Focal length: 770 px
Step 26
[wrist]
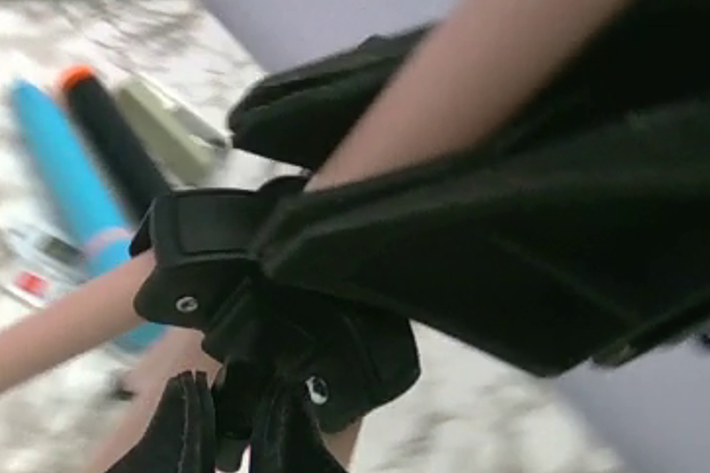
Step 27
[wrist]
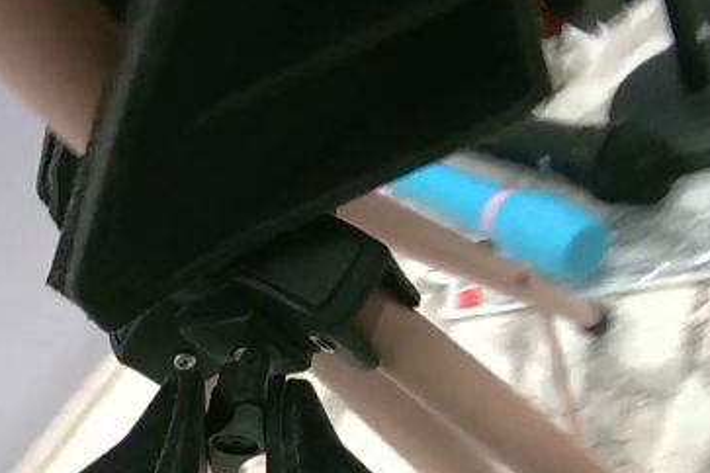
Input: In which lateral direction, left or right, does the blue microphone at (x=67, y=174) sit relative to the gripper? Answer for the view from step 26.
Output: left
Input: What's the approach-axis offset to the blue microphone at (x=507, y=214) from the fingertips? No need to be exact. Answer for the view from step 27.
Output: 25 centimeters
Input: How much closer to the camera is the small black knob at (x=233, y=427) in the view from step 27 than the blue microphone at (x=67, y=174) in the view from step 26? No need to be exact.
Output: 39 centimeters
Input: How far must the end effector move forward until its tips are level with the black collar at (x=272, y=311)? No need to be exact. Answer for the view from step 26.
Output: 1 centimeter
